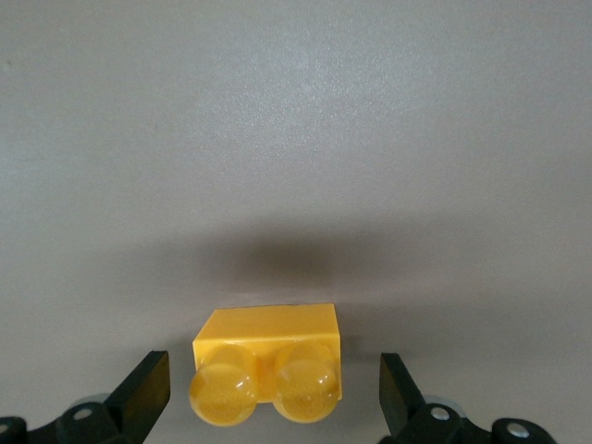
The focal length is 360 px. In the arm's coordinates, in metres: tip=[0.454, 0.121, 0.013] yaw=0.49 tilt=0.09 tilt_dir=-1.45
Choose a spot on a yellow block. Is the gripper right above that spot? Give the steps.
Yellow block: pixel (268, 365)
Spot straight below the gripper: (276, 361)
Gap right in the picture ≈ -0.001 m
Gap up in the picture ≈ 0.012 m
Picture right, in the arm's axes = (cos(yaw), sin(yaw)) = (cos(0.49), sin(0.49)) = (0.882, 0.471)
Picture up, in the arm's axes = (-sin(yaw), cos(yaw)) = (-0.471, 0.882)
Move = gap right * picture right + gap up * picture up = -0.001 * (0.882, 0.471) + 0.012 * (-0.471, 0.882) = (-0.007, 0.010) m
New position = tip + move = (0.454, 0.121) + (-0.007, 0.010) = (0.447, 0.131) m
Length of the move = sqrt((-0.007)^2 + 0.010^2) = 0.012 m
Lined up (within 0.02 m)? 0.012 < 0.02, so yes
